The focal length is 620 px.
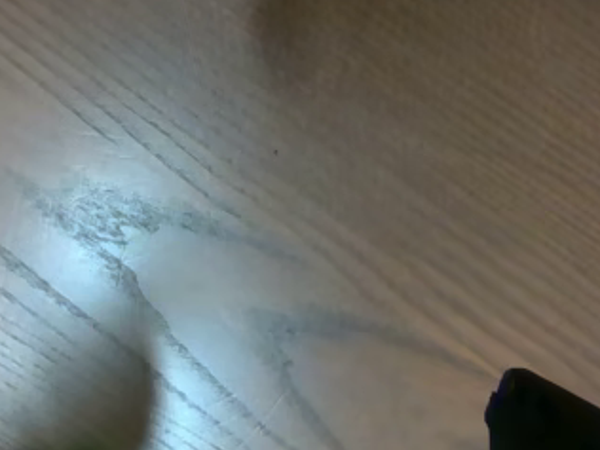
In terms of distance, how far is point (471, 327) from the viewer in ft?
0.931

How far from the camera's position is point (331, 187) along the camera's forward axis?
0.261 m

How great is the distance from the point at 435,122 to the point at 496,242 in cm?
5.7

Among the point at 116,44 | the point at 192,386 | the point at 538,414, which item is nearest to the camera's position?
the point at 538,414

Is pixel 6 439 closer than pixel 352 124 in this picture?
No

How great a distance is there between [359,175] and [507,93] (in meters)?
0.064

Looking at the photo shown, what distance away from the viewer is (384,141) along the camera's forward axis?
258 millimetres

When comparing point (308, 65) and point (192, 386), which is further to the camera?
point (192, 386)

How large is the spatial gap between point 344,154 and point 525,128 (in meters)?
0.071

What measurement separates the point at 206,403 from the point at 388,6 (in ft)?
0.615

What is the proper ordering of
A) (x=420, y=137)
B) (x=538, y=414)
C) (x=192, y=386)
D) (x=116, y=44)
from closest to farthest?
(x=538, y=414)
(x=116, y=44)
(x=420, y=137)
(x=192, y=386)

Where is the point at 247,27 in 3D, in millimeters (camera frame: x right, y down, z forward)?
(-21, -78, 240)

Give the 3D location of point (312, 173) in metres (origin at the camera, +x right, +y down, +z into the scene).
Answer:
(0.004, -0.021, 0.258)

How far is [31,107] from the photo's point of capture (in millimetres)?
240

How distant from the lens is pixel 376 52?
0.247m

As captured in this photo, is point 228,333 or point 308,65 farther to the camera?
point 228,333

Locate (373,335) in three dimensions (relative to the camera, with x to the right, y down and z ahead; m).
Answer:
(0.030, 0.047, 0.281)

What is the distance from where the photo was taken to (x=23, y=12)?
23.0 cm

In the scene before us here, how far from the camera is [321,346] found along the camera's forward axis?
0.921 feet

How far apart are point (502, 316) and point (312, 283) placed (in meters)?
0.081

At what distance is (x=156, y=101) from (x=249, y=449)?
0.541 ft

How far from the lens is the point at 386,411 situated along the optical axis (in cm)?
29.2

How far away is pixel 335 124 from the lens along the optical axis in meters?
0.254
